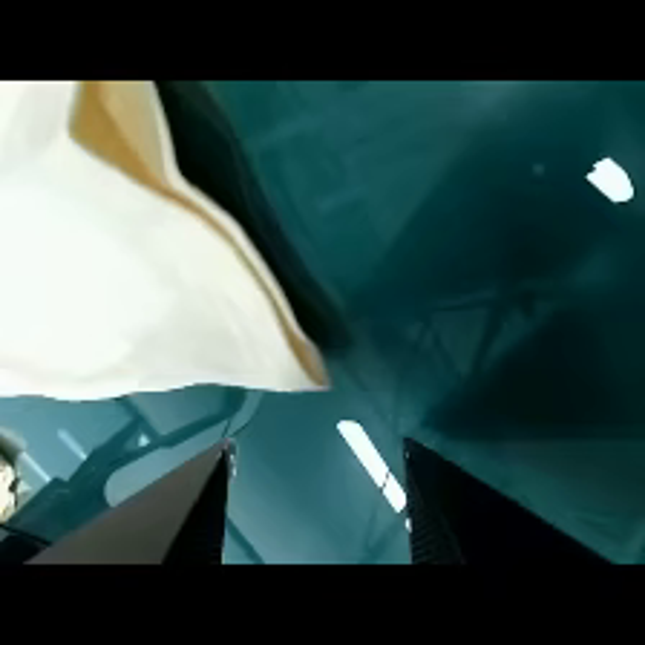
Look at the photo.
measured depth of the point at (439, 496) - 131 millimeters
the point at (211, 168) camera distance - 150 millimeters
nearer of the point at (214, 511) and the point at (142, 516) - the point at (142, 516)
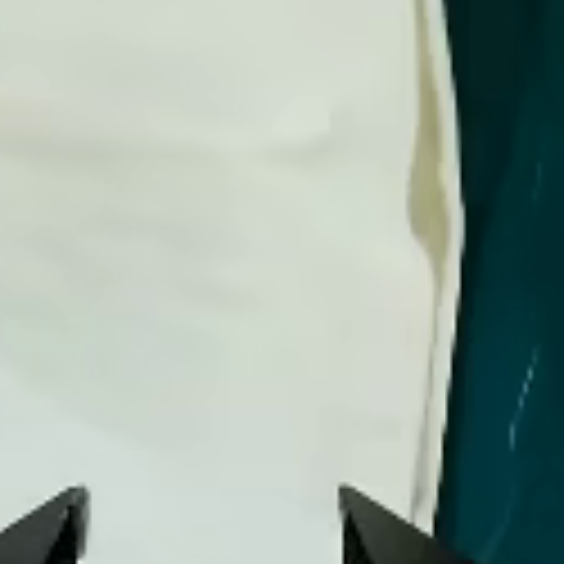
measured depth of the point at (29, 272) - 310 millimeters
the point at (376, 394) camera distance - 297 millimeters
